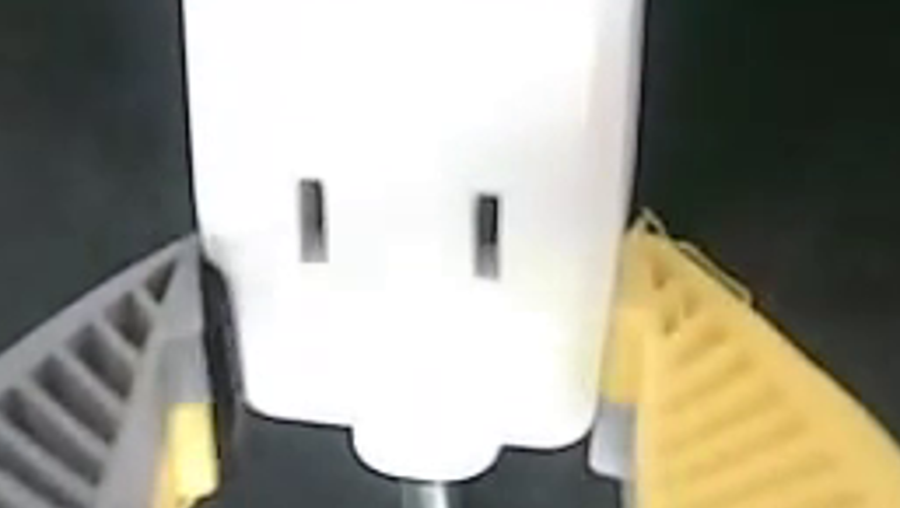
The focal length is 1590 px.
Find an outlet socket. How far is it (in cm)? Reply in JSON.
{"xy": [418, 50], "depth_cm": 10.2}
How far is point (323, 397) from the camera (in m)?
0.116
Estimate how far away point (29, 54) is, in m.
0.132
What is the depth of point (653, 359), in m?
0.107
